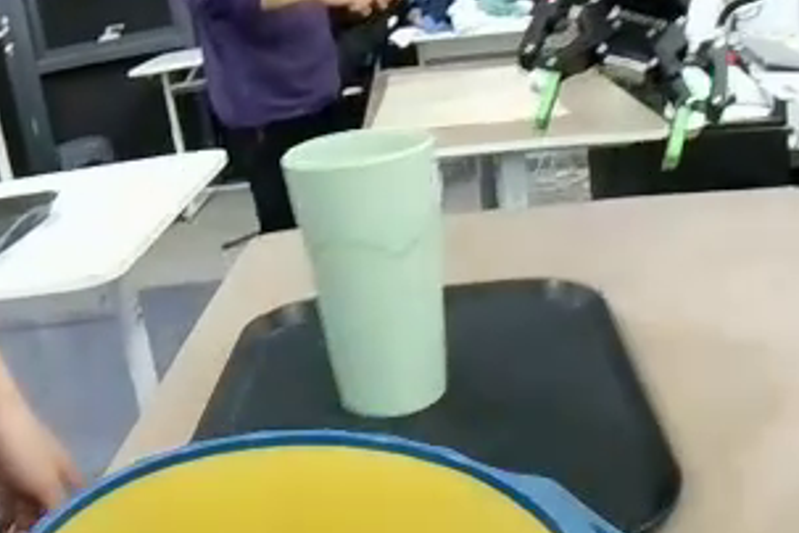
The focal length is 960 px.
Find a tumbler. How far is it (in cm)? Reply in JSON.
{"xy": [375, 267], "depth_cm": 52.5}
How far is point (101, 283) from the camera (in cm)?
96.2
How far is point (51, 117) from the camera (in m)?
4.82
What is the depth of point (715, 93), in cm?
60.3
